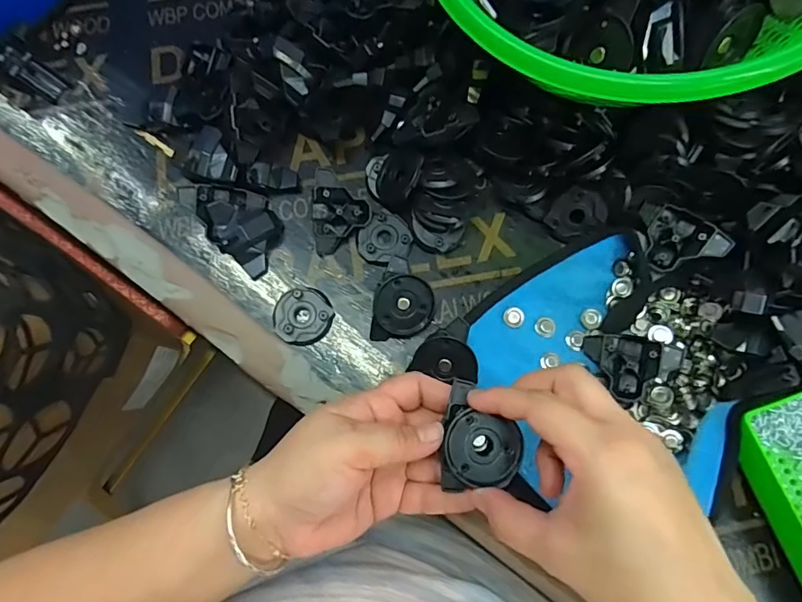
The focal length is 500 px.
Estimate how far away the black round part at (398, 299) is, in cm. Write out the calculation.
Edges: (401, 257), (401, 339)
Physical span ~ 5.8 cm
Span in the image = 339 - 257 = 82 px
Depth = focal length * physical span / span in the image = 500 * 5.8 / 82 = 35.4 cm
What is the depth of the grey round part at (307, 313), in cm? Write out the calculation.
Edges: (272, 315), (335, 315)
Physical span ~ 4.6 cm
Span in the image = 335 - 272 = 63 px
Depth = focal length * physical span / span in the image = 500 * 4.6 / 63 = 36.5 cm
